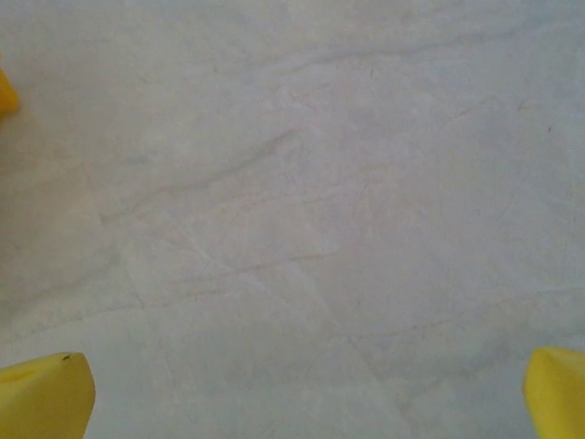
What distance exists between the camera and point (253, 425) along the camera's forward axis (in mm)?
135

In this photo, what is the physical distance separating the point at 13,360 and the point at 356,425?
120mm

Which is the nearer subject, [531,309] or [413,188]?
[531,309]

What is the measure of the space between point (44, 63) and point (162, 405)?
0.721 ft

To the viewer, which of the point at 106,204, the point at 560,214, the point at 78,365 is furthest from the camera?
the point at 106,204

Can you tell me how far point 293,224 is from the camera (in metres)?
0.177

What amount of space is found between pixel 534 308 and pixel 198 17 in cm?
25.0

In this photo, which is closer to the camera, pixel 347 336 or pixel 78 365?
pixel 78 365

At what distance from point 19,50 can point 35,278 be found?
0.574 feet

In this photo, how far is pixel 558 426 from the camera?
3.24 inches

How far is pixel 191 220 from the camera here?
18.3 centimetres

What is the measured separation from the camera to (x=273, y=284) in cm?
16.2

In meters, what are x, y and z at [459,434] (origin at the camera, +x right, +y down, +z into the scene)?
(0.050, 0.064, 0.129)

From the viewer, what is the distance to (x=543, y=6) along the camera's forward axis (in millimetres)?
255

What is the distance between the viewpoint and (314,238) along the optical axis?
17.2 centimetres

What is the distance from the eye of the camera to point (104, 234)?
181 mm

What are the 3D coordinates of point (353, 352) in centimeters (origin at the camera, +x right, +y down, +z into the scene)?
(2.0, 4.5, 14.6)

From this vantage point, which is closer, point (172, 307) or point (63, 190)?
point (172, 307)

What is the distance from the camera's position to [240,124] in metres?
0.214

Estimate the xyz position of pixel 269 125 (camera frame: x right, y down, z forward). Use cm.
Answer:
(-1.1, -4.6, 21.2)

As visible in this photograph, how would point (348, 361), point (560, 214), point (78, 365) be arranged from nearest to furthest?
1. point (78, 365)
2. point (348, 361)
3. point (560, 214)

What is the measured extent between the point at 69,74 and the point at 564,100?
0.267m
